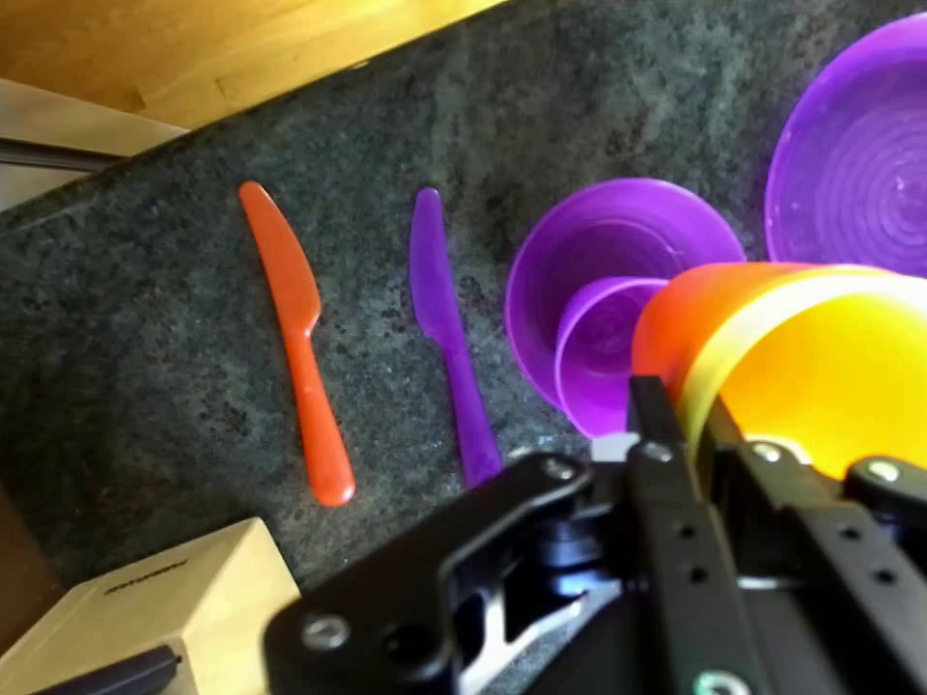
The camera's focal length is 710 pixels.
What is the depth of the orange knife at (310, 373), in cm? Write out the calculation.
Real size ≈ 16.8 cm
Edges: (266, 191), (342, 504)
Size in pixels = sqrt((342 - 266)^2 + (504 - 191)^2) = 322 px
Depth = focal length * real size / size in pixels = 710 * 16.8 / 322 = 37.0 cm
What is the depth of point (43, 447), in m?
0.370
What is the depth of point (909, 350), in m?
0.174
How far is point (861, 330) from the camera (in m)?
0.186
